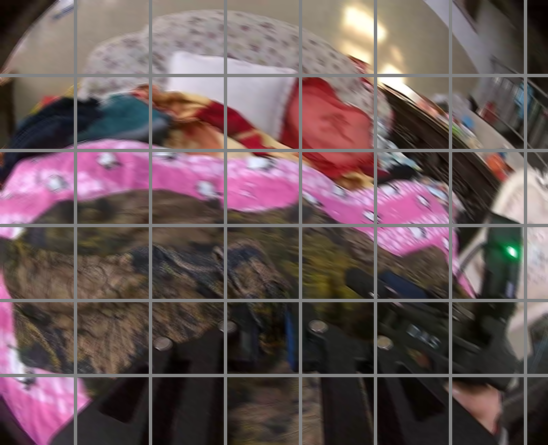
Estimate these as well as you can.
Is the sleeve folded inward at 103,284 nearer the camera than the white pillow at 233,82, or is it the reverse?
The sleeve folded inward
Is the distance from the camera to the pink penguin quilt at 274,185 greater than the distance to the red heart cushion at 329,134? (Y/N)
N
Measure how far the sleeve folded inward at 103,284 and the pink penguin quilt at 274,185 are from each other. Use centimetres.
About 30.1 centimetres
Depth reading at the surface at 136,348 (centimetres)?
About 8.9 centimetres
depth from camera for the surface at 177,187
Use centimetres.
About 30.3 centimetres
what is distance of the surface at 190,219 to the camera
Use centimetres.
About 19.6 centimetres
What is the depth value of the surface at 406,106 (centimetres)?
About 81.2 centimetres
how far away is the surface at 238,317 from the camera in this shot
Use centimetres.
About 8.4 centimetres
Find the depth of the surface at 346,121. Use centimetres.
About 63.3 centimetres
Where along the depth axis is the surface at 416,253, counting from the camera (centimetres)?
About 29.9 centimetres
